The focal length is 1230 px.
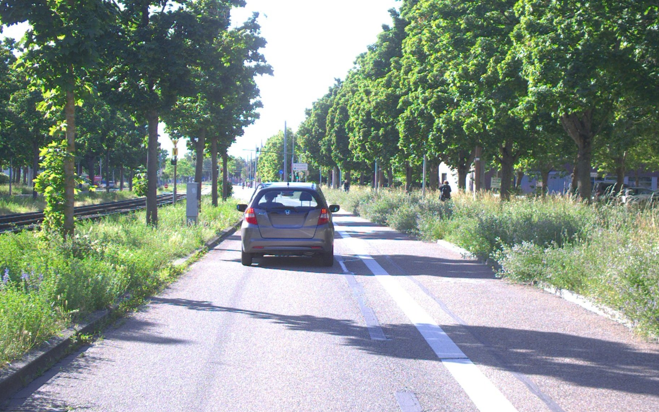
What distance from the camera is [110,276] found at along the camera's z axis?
13542mm

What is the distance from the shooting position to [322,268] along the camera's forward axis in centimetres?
2138

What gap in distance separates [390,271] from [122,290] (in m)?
8.24

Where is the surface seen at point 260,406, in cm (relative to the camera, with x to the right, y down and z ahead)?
(-48, 138, 854)

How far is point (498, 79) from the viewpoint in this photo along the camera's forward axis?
39844mm

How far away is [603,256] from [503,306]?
1.97 m

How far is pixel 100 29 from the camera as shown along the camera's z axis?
16748 mm

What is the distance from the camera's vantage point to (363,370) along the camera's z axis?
10.2 meters

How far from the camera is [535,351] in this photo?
11.3 m

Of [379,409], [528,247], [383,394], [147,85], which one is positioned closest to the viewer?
[379,409]

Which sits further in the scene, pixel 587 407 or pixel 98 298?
pixel 98 298

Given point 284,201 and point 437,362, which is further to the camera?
point 284,201

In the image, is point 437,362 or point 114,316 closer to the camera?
point 437,362

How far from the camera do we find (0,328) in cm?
978

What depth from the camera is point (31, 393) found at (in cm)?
905

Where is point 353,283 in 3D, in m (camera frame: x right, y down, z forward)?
(0.37, 1.17, 18.72)

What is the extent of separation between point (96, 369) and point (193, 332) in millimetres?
2422

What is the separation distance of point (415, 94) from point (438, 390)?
157ft

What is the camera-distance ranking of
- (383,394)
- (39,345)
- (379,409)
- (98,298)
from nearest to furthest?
(379,409), (383,394), (39,345), (98,298)

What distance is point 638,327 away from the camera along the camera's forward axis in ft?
41.8

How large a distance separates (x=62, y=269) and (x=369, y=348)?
4901mm

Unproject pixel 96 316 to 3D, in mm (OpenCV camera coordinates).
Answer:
(-2384, 1129, 12601)

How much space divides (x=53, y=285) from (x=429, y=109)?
42.8 metres
